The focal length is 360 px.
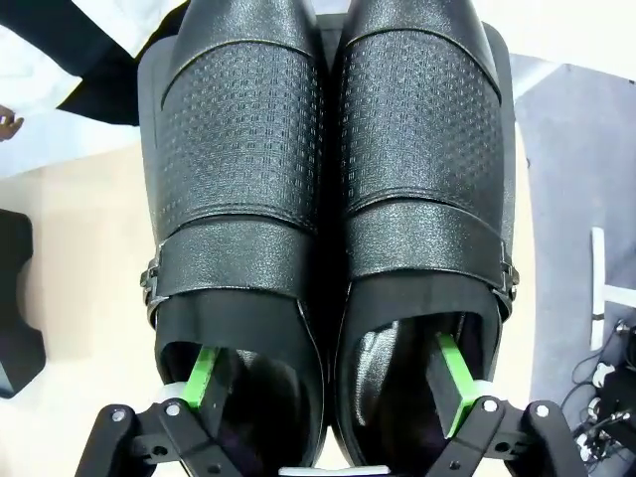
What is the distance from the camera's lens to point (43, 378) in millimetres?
297

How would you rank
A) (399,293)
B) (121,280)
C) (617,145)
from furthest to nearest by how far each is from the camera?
(617,145), (121,280), (399,293)

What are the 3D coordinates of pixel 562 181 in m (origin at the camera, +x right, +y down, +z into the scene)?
(0.923, -0.245, 1.127)

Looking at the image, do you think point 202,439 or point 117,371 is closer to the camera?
point 202,439

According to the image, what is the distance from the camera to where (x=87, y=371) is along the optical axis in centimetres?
29.4

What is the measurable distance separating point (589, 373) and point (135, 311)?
1.627 meters

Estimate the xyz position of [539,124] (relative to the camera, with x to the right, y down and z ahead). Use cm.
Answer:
(82.8, -45.7, 112.3)

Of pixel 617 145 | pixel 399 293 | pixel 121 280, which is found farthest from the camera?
pixel 617 145

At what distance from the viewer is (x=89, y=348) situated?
293 mm

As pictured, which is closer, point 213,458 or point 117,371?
point 213,458

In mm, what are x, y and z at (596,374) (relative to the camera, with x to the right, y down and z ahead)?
(1157, 533, 1107)

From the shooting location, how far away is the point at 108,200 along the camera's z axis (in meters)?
0.292

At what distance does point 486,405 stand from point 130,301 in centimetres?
29.8

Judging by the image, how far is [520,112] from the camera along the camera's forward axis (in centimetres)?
112.3

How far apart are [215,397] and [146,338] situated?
0.231 metres

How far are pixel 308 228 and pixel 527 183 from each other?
258 millimetres

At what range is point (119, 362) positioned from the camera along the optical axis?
29.2cm

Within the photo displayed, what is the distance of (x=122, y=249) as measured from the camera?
292mm

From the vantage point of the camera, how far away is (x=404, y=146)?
4.07 inches

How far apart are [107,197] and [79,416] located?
0.780 ft

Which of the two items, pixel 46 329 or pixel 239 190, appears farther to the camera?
pixel 46 329

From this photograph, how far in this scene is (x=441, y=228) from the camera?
0.098 meters

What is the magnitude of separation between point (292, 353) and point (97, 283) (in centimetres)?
27.9
